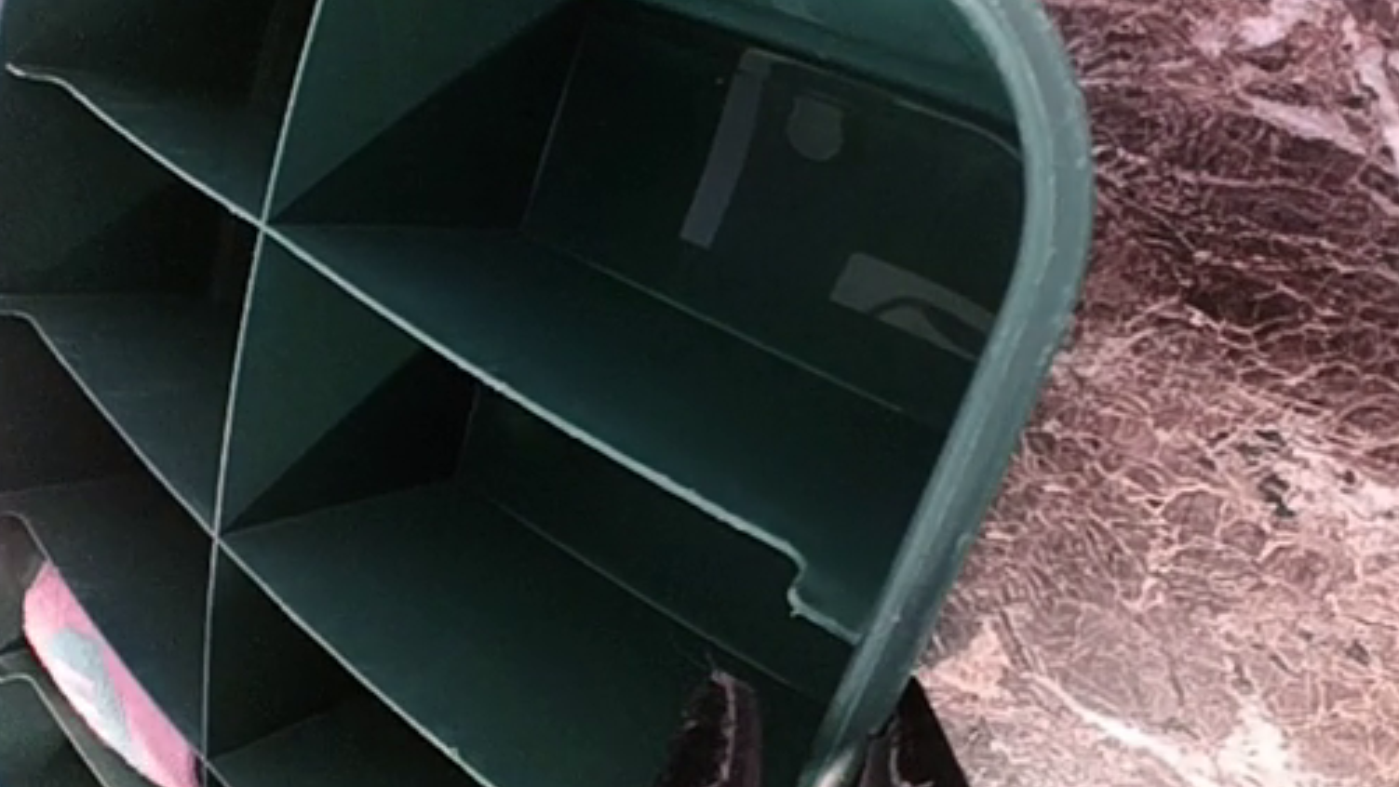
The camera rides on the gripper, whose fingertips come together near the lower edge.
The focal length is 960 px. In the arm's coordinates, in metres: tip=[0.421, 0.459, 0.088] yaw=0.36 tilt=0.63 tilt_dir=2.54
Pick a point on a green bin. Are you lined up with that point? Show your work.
Green bin: at (691, 400)
Spot straight below the gripper: (969, 591)
Gap right in the image ≈ -0.032 m
Gap up in the image ≈ 0.036 m
Image right, in the arm's axes = (cos(yaw), sin(yaw)) = (cos(0.36), sin(0.36)) = (0.936, 0.352)
Image up, in the arm's axes = (-sin(yaw), cos(yaw)) = (-0.352, 0.936)
Move = gap right × image right + gap up × image up = -0.032 × (0.936, 0.352) + 0.036 × (-0.352, 0.936) = (-0.043, 0.022) m
Target = tip + move = (0.421, 0.459) + (-0.043, 0.022) = (0.378, 0.481) m
Length of the move = √((-0.043)² + 0.022²) = 0.048 m
Lined up (within 0.02 m)? 0.048 ≥ 0.02, so no
